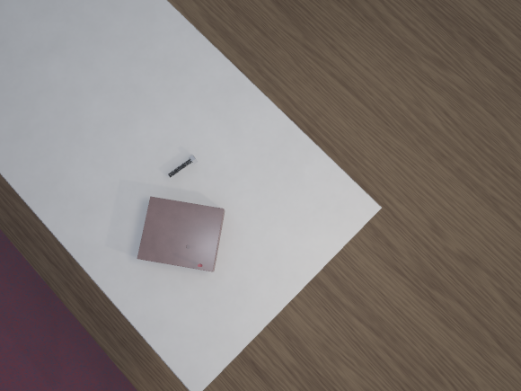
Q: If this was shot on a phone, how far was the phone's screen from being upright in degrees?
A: 81°
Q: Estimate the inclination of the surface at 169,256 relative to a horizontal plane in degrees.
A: 0°
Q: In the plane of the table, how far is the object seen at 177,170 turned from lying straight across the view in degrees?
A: 37°
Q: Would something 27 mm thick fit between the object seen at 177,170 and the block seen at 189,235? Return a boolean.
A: true
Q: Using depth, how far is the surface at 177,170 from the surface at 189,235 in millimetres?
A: 139 mm
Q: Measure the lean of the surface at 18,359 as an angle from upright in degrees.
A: 0°
